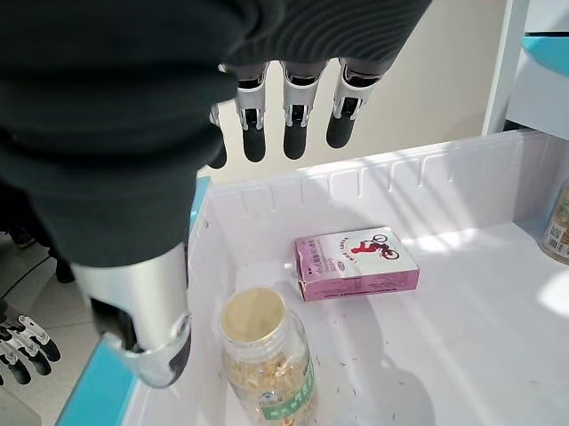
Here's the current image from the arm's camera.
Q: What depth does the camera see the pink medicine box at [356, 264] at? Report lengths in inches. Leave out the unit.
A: 10.6
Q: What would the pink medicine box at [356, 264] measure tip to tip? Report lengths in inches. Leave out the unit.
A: 4.4
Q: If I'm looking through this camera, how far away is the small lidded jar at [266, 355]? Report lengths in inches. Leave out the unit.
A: 5.8
